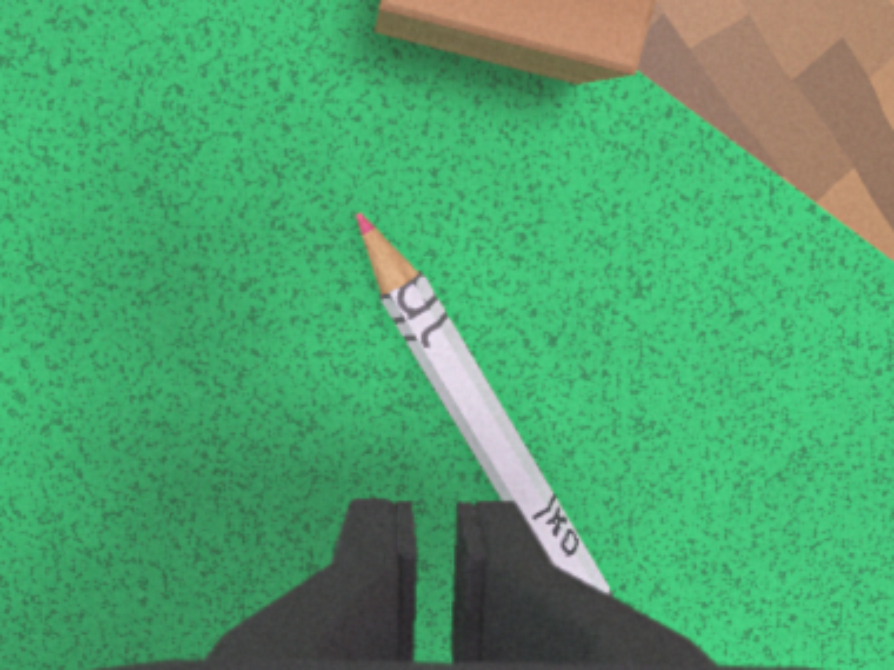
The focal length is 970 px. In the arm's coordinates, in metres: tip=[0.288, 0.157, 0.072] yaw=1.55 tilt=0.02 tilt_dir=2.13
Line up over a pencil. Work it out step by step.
Pencil: at (474, 403)
Spot straight below the gripper: (403, 411)
Gap right in the picture ≈ 0.015 m
Gap up in the picture ≈ 0.005 m
Picture right, in the arm's axes = (cos(yaw), sin(yaw)) = (cos(1.55), sin(1.55)) = (0.021, 1.000)
Picture up, in the arm's axes = (-sin(yaw), cos(yaw)) = (-1.000, 0.021)
Move = gap right · picture right + gap up · picture up = 0.015 · (0.021, 1.000) + 0.005 · (-1.000, 0.021) = (-0.005, 0.015) m
Goal = tip + move = (0.288, 0.157) + (-0.005, 0.015) = (0.283, 0.172) m
Distance to move = √((-0.005)² + 0.015²) = 0.016 m
Lined up already (within 0.02 m)? 0.016 < 0.02, so yes
